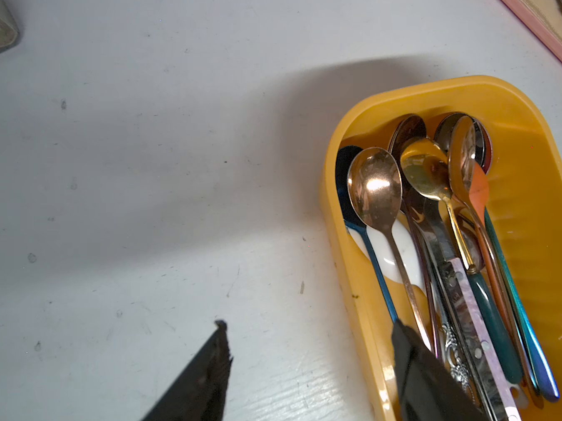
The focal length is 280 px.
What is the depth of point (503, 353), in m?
0.199
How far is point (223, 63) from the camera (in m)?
0.214
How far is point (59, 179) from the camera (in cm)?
17.9
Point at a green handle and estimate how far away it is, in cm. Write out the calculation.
Pixel: (506, 353)
Edges: (475, 273), (518, 383)
Size in the image = √((518 − 475)² + (383 − 273)²) = 118 px
Physical size ≈ 8.0 cm
Distance from the camera = focal length × physical size / size in the image = 280 × 8.0 / 118 = 19.0 cm
